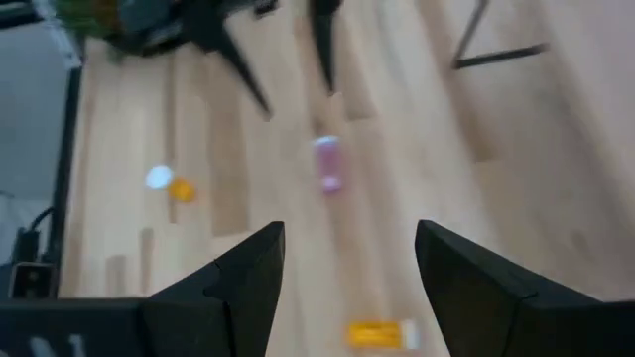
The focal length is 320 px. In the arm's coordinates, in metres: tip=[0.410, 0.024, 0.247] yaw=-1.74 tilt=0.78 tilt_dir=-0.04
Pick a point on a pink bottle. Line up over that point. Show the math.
Pink bottle: at (327, 164)
Spot straight below the gripper: (361, 292)
Error right in the picture ≈ -0.034 m
Error up in the picture ≈ 0.144 m
Picture right, in the arm's axes = (cos(yaw), sin(yaw)) = (cos(-1.74), sin(-1.74)) = (-0.168, -0.986)
Picture up, in the arm's axes = (-sin(yaw), cos(yaw)) = (0.986, -0.168)
Move = error right × picture right + error up × picture up = -0.034 × (-0.168, -0.986) + 0.144 × (0.986, -0.168) = (0.148, 0.009) m
Goal = tip + move = (0.410, 0.024) + (0.148, 0.009) = (0.558, 0.033) m
Distance to move = √(0.148² + 0.009²) = 0.148 m
Lined up before moving (within 0.02 m)? 0.148 ≥ 0.02, so no
